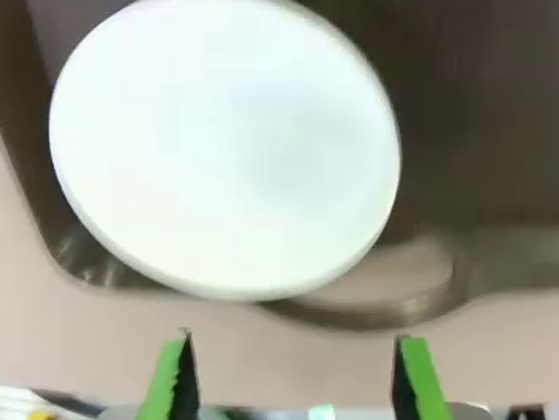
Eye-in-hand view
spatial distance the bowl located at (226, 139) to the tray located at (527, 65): 12 cm
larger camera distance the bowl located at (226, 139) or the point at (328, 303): the point at (328, 303)
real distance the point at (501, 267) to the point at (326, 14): 13 cm
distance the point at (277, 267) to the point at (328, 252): 2 cm
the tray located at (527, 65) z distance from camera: 19 cm
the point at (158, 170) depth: 18 cm
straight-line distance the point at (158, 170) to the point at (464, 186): 13 cm
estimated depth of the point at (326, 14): 19 cm
